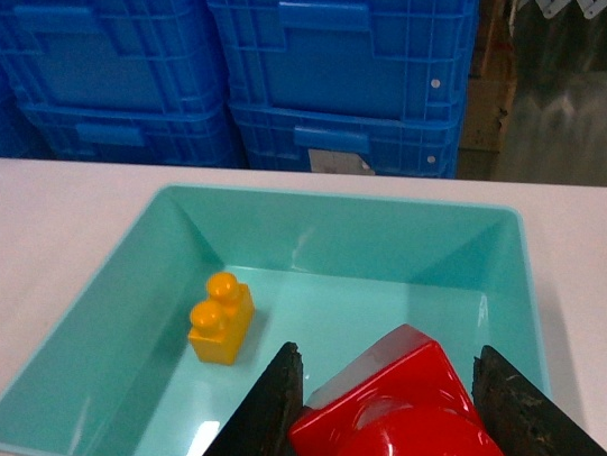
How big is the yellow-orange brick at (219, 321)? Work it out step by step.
True size ≈ 7.3 cm
Endpoints: (202, 359), (238, 281)
Size in the image = √((238 − 202)² + (359 − 281)²) = 86 px
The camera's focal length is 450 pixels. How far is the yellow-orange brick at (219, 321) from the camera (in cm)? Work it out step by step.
Distance = focal length × true size / size in the image = 450 × 7.3 / 86 = 38.2 cm
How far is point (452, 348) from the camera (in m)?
0.387
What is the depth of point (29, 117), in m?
0.670
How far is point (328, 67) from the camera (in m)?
0.550
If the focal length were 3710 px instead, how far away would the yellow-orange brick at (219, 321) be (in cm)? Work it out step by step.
Distance = focal length × true size / size in the image = 3710 × 7.3 / 86 = 314.9 cm
